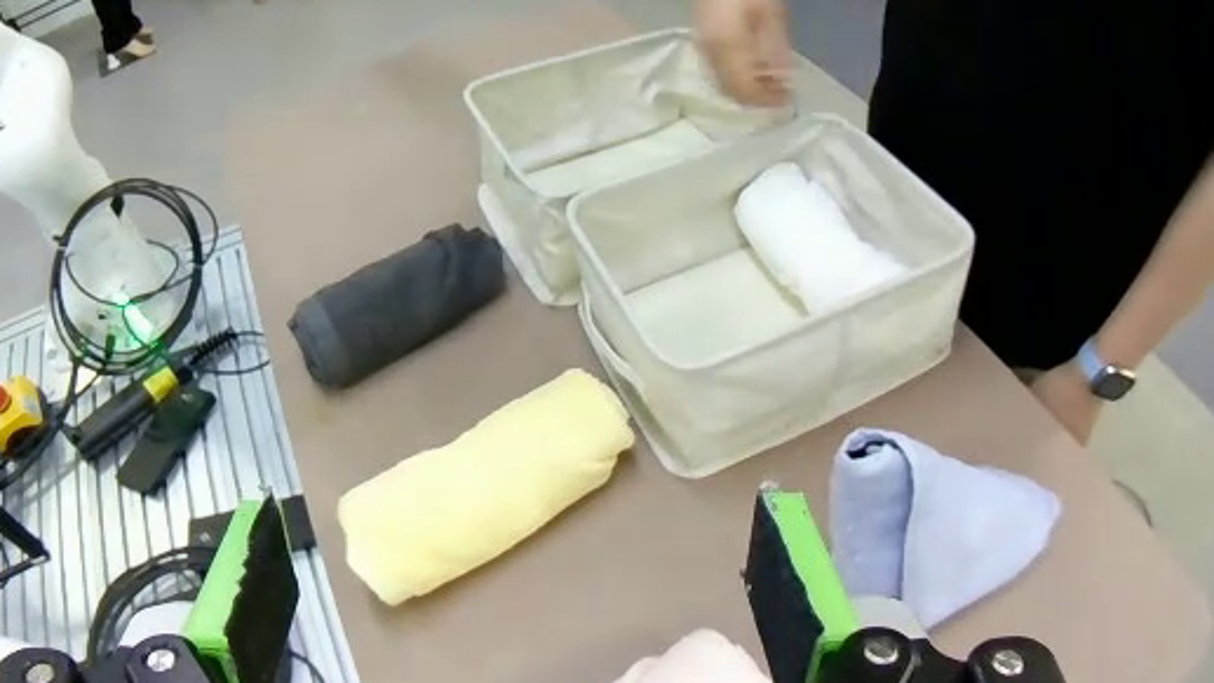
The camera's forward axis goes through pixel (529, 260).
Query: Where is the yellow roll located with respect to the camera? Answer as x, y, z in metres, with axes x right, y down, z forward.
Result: (-0.052, 0.176, 0.601)
